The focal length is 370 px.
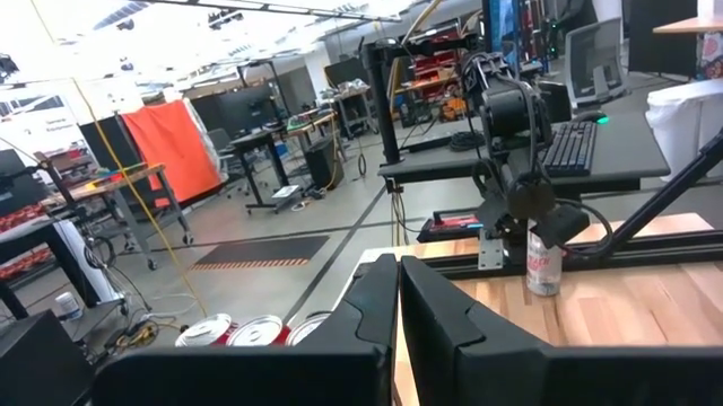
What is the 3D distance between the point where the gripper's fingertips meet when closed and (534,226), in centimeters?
51.9

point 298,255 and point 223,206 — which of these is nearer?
point 298,255

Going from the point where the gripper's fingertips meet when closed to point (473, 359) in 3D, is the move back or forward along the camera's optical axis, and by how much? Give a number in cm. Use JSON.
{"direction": "back", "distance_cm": 5.6}

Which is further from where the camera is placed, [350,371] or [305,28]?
[305,28]

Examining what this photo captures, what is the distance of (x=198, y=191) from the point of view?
5.076m

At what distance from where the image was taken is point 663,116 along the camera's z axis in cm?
239.3

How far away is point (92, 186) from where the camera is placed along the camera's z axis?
3440 mm

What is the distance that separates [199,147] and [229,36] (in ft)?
5.244

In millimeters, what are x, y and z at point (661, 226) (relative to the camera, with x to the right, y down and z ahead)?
(608, 41, 741)

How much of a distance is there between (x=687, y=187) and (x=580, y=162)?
381 millimetres

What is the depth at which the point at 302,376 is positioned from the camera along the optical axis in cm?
3.5

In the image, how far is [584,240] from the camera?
776 millimetres

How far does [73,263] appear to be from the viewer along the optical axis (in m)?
2.804

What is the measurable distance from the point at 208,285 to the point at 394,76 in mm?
2567

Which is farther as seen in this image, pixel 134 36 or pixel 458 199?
pixel 134 36

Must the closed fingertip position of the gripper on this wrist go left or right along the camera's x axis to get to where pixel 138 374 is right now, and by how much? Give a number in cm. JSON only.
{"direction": "left", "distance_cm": 3.2}

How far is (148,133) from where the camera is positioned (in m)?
4.604

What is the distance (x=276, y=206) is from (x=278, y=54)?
235.2cm

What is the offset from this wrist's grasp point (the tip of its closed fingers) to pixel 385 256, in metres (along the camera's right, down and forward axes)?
(-0.004, -0.005, -0.005)

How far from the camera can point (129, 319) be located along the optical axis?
2821 mm

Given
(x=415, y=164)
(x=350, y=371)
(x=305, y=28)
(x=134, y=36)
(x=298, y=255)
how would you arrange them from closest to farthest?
(x=350, y=371)
(x=415, y=164)
(x=298, y=255)
(x=134, y=36)
(x=305, y=28)

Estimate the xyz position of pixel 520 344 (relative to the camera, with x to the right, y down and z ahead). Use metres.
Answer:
(0.024, 0.022, 0.057)

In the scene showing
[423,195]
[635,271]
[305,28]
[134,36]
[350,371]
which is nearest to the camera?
[350,371]

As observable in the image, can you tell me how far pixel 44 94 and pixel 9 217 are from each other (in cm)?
300.5

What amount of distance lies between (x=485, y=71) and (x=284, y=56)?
531.2cm

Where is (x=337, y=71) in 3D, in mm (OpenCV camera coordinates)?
(-415, -2035, 5511)

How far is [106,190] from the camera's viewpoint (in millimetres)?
3364
